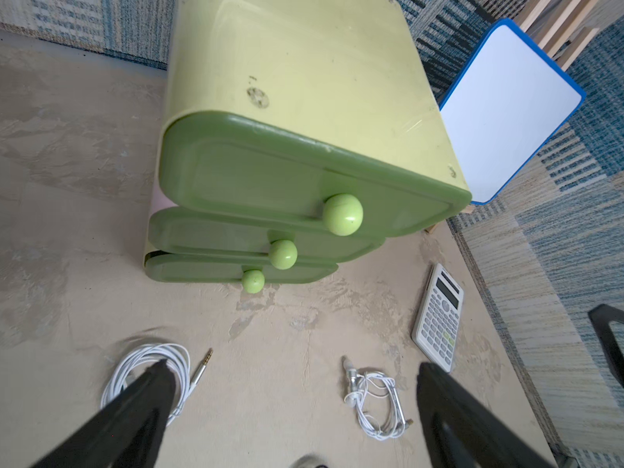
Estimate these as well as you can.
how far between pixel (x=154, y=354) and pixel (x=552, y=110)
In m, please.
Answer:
0.622 m.
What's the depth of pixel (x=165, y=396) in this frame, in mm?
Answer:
84 mm.
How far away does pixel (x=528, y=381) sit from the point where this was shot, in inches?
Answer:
22.8 in.
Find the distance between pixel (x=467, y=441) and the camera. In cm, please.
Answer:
7.7 cm.
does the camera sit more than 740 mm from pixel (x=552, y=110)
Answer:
No.
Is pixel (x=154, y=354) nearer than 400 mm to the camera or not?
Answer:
Yes.
